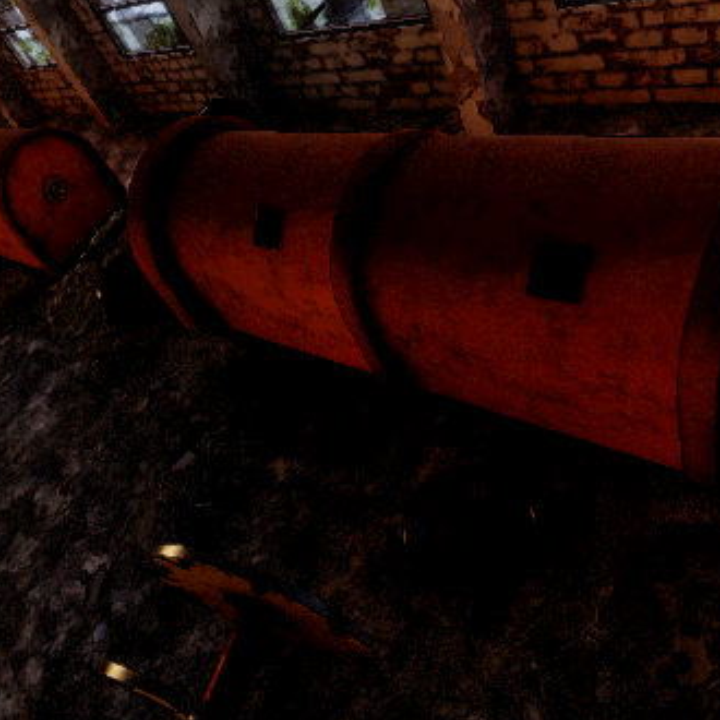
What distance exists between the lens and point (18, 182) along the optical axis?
11.1m

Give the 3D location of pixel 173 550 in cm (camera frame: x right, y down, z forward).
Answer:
(-138, 141, 494)

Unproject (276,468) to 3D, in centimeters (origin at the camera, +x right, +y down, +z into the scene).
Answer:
(-96, 120, 762)

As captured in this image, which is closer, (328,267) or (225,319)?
(328,267)

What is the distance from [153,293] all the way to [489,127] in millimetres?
5042

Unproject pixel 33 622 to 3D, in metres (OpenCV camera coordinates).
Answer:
(-3.71, 3.00, 7.33)

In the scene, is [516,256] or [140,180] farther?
[140,180]

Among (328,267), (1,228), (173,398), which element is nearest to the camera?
(328,267)

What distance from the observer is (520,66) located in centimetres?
952

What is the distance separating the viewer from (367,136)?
7.18 m

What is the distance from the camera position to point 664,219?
5107mm

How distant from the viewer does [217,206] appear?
764 cm

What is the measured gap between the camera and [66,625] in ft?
23.4

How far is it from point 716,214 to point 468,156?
201cm

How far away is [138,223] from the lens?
826 centimetres

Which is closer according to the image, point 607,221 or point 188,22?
point 607,221

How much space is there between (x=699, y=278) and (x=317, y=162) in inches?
143

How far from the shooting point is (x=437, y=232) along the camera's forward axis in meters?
6.03

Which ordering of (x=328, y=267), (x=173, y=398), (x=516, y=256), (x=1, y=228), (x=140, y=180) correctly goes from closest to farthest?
(x=516, y=256) → (x=328, y=267) → (x=140, y=180) → (x=173, y=398) → (x=1, y=228)

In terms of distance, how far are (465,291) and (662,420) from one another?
1.71 m

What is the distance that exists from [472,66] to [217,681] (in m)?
7.38

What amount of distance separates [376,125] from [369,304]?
5434 mm

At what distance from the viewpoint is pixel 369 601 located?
20.7ft
